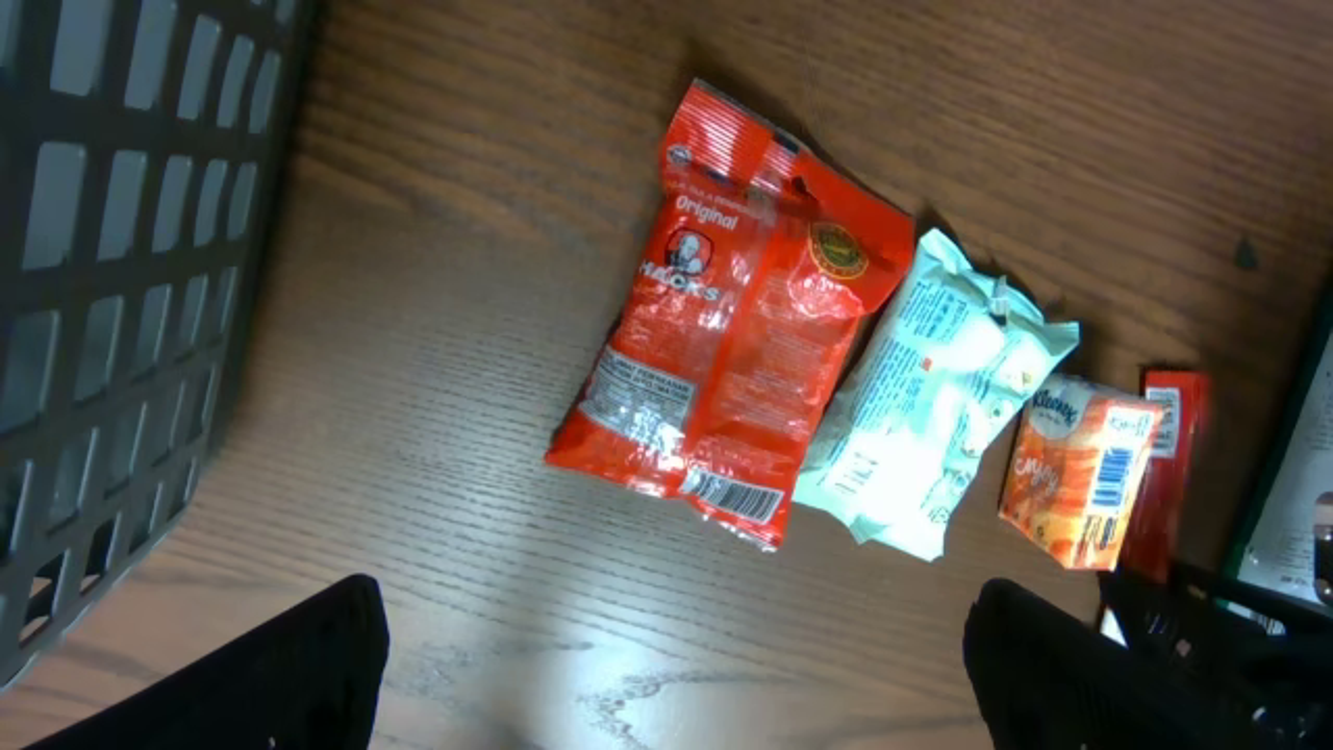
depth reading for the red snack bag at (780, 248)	258 mm
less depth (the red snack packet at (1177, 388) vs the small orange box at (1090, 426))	the small orange box
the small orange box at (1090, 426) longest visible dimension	73 mm
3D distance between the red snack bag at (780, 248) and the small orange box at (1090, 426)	145 mm
